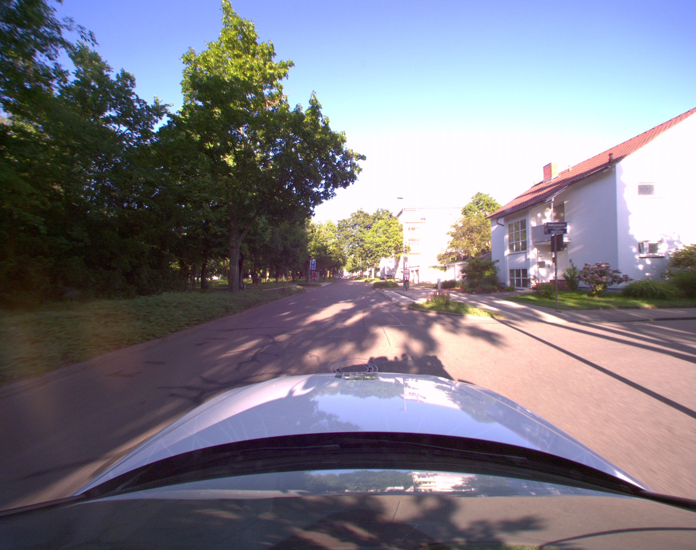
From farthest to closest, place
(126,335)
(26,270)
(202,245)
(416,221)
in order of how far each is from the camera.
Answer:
1. (416,221)
2. (202,245)
3. (26,270)
4. (126,335)

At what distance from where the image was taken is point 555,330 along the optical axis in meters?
6.74

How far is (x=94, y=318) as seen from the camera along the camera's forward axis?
20.3ft

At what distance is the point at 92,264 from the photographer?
521 inches

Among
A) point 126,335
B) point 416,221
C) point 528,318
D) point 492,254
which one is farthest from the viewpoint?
point 416,221

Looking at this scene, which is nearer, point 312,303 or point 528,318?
point 528,318

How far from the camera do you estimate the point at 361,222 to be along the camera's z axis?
50.6 m

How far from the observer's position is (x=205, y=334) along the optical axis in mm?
7237

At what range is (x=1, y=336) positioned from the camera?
4.72 metres

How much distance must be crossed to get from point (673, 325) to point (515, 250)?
12026mm

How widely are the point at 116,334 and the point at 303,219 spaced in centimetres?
1153

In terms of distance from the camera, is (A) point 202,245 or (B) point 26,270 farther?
(A) point 202,245

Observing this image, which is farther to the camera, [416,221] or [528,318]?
[416,221]

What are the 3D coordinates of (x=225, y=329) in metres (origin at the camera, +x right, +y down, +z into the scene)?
(-3.84, 1.66, 7.85)

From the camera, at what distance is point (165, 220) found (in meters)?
15.3

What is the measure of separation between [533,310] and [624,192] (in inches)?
354

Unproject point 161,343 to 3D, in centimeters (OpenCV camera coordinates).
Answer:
(-474, 172, 645)

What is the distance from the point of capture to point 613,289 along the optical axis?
13124 millimetres

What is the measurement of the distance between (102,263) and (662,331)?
21905 millimetres

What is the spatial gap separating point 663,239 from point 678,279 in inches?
129

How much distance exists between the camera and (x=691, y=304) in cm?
977

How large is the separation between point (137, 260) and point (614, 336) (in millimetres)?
19023

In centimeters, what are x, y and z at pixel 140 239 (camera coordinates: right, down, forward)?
(-1041, -167, 1279)
